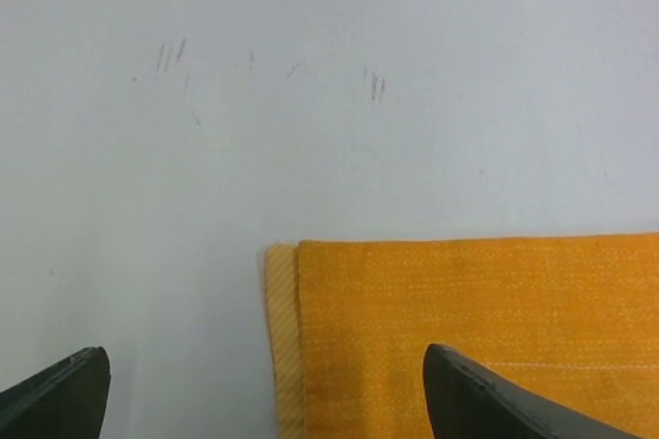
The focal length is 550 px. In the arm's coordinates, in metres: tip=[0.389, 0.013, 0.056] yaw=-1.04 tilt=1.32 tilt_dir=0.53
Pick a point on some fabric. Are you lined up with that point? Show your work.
Fabric: at (590, 319)
Where the gripper would land if lowered vertically: (263, 399)
Error right in the image ~ 0.116 m
Error up in the image ~ 0.027 m
Image right, in the arm's axes = (cos(yaw), sin(yaw)) = (cos(-1.04), sin(-1.04)) = (0.506, -0.862)
Image up, in the arm's axes = (-sin(yaw), cos(yaw)) = (0.862, 0.506)
Move = error right * image right + error up * image up = 0.116 * (0.506, -0.862) + 0.027 * (0.862, 0.506) = (0.082, -0.086) m
Target = tip + move = (0.389, 0.013) + (0.082, -0.086) = (0.471, -0.073) m
Length of the move = sqrt(0.082**2 + (-0.086)**2) = 0.119 m
Lined up (within 0.02 m)? 0.119 >= 0.02, so no
